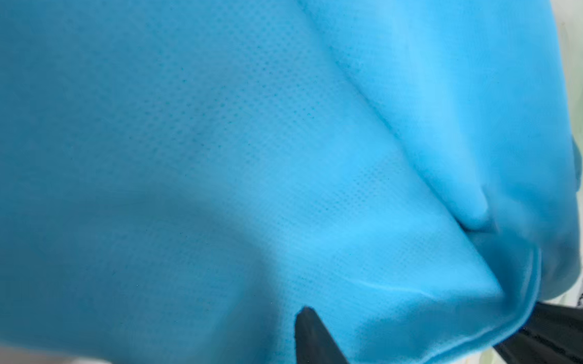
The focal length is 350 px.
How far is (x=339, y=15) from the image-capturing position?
9.7 centimetres

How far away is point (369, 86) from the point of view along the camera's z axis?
0.114m

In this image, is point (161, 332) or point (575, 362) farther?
point (575, 362)

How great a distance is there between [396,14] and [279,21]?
4.5 centimetres

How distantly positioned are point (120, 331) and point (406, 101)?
105 millimetres

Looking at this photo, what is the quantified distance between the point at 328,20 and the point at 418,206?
77 mm

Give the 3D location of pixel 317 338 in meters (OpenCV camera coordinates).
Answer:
(0.005, 0.033, 0.088)

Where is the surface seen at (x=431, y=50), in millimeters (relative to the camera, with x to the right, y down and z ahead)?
(50, -46, 133)

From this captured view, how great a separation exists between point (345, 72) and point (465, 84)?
0.070m

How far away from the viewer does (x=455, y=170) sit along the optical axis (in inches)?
6.01

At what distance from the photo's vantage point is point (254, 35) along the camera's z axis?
82 mm

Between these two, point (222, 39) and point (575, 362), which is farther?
point (575, 362)

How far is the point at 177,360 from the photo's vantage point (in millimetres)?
85

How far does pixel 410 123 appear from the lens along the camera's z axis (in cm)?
12.7

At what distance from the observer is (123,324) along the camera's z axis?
0.249ft

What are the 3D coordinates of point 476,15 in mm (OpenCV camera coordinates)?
(71, -61, 142)

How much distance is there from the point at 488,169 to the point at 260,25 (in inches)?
5.71

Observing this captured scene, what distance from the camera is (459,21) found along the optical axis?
0.138 meters

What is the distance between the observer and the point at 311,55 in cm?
9.4
